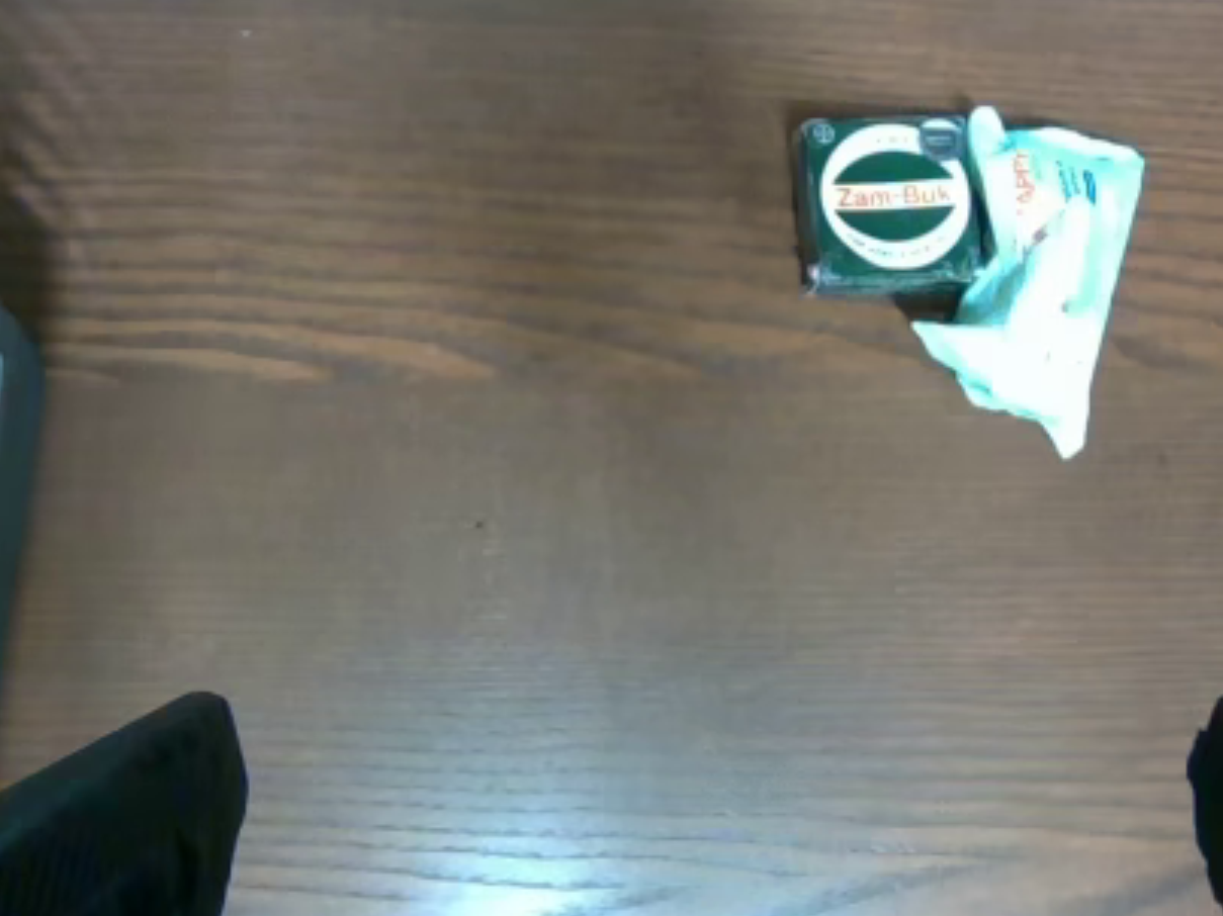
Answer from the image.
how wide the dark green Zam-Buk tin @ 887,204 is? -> Probably around 7 cm.
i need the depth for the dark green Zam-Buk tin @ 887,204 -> 36 cm, roughly.
